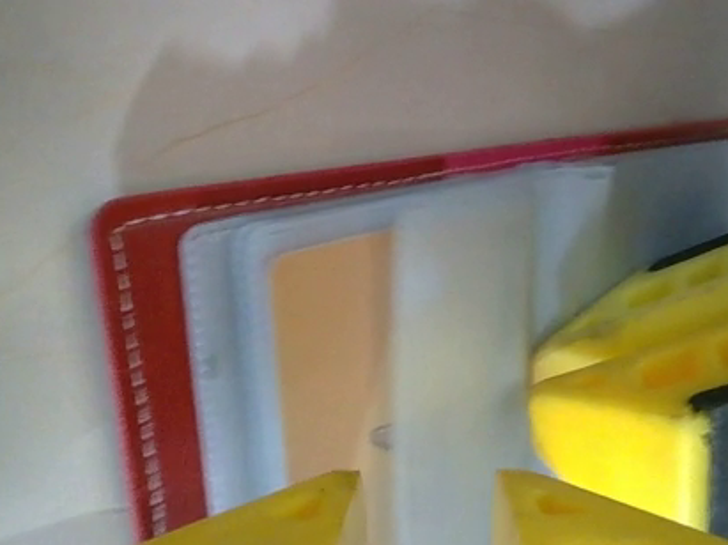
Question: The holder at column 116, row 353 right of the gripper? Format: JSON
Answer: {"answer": false}

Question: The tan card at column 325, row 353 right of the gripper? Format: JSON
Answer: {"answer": false}

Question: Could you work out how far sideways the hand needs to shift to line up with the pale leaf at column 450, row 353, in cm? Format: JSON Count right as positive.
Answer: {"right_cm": 0.4}

